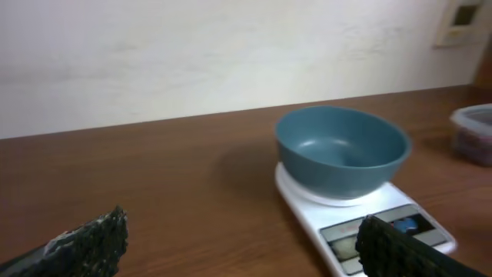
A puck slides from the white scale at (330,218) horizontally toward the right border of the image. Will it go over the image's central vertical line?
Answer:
no
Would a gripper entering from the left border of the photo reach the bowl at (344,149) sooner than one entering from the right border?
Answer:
no
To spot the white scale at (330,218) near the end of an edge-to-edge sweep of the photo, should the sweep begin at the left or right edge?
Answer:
left
